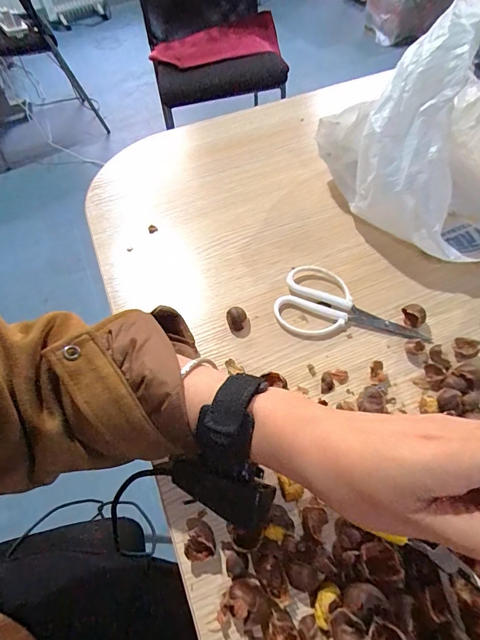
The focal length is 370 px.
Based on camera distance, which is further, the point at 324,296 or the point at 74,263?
the point at 74,263

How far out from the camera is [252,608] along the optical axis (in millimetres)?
233

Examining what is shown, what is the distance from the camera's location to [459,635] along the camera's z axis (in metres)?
0.22

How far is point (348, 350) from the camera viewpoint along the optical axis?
1.140 ft

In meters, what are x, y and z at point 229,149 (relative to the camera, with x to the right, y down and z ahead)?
(-0.016, -0.245, 0.537)

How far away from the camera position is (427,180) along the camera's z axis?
14.08 inches

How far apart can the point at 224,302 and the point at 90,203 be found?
9.57 inches

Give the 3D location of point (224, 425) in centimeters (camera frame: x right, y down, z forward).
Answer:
(-0.9, 6.3, 22.3)

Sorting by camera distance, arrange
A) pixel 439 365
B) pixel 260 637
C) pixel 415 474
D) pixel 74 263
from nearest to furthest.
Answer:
1. pixel 415 474
2. pixel 260 637
3. pixel 439 365
4. pixel 74 263

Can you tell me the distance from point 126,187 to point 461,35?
1.275ft

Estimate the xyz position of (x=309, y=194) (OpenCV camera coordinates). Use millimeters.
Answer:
(89, -161, 479)

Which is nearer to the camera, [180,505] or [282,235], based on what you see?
[180,505]

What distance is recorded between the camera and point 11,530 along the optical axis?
1.678 feet

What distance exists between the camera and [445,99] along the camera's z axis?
1.097 ft

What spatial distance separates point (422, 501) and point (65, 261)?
5.601 feet

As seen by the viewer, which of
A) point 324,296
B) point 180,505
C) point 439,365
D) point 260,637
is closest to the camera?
point 260,637

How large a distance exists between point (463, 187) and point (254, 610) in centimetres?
52.6

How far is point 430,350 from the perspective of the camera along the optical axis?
1.103 ft

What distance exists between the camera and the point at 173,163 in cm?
51.9

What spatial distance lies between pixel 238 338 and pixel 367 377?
12.3 cm

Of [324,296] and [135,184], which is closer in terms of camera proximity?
[324,296]

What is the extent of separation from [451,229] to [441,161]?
0.09m

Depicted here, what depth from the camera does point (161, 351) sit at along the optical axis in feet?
0.90
